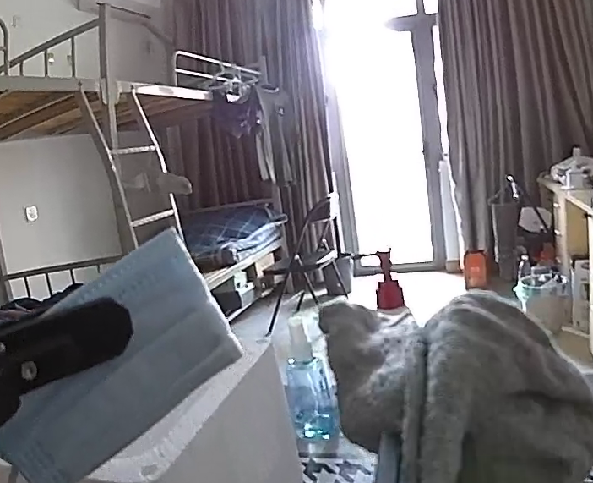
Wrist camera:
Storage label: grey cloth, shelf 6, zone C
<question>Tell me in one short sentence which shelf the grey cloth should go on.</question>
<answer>The grey cloth should go on shelf 6.</answer>
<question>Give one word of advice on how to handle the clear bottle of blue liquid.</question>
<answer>Upright</answer>
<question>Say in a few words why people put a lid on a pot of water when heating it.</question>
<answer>To boil it faster</answer>
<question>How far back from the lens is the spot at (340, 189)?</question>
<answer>Depth: 404.1 centimetres.</answer>
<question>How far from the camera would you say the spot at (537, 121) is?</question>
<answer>Approximately 341.5 centimetres.</answer>
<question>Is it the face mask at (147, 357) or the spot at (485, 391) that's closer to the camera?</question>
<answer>The spot at (485, 391) sits closer.</answer>
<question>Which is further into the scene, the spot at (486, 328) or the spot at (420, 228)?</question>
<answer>The spot at (420, 228) is farther.</answer>
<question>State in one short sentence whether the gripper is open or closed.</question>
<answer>The gripper looks closed on the item it is holding.</answer>
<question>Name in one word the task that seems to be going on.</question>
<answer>Tidying</answer>
